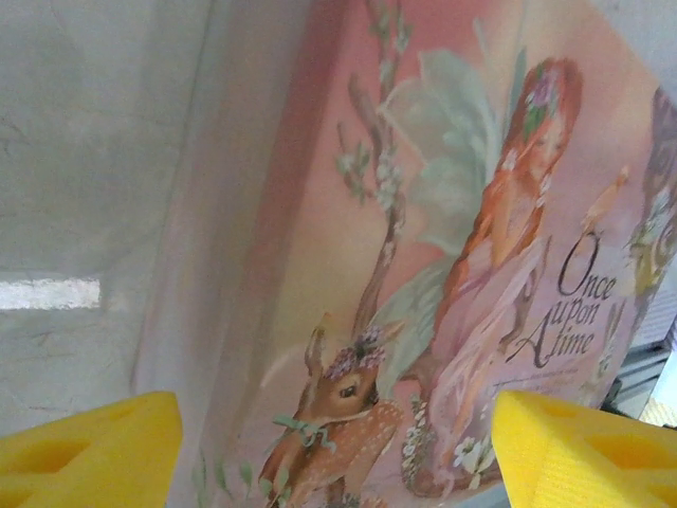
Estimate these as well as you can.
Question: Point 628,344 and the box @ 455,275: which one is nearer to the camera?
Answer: The box @ 455,275

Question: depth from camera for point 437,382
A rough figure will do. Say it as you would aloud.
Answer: Thirteen centimetres

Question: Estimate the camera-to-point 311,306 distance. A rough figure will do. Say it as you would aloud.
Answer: Nine centimetres

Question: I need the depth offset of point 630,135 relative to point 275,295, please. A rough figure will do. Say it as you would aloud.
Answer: Six centimetres

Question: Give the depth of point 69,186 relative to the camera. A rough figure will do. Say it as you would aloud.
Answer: Thirteen centimetres

